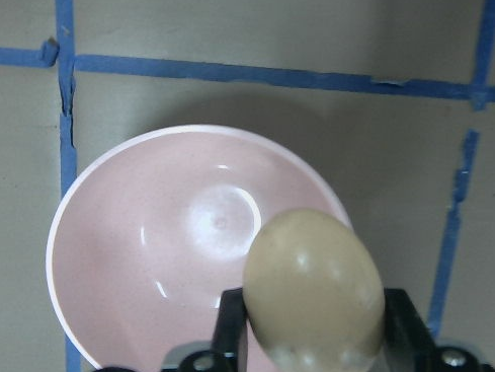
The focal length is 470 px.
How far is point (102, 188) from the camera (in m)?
0.258
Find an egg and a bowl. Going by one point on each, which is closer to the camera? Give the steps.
Egg: pixel (313, 298), depth ~ 13.9 cm
Bowl: pixel (156, 225), depth ~ 29.1 cm
Compare the depths: 13.9 < 29.1
Answer: egg
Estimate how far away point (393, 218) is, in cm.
30.2
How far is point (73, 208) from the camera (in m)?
0.245
